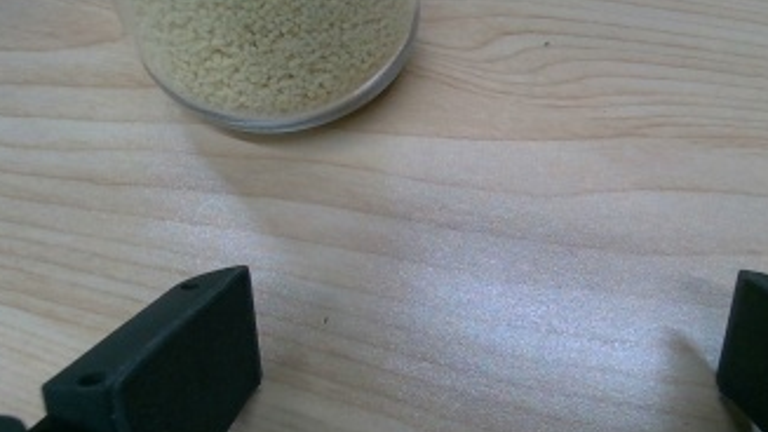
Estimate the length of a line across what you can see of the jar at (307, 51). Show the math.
Physical size ≈ 4.8 cm
Endpoints: (139, 51), (409, 51)
Size in the image = 409 − 139 = 270 px
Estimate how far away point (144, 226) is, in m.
0.094
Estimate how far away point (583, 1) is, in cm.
12.9
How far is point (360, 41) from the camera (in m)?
0.089
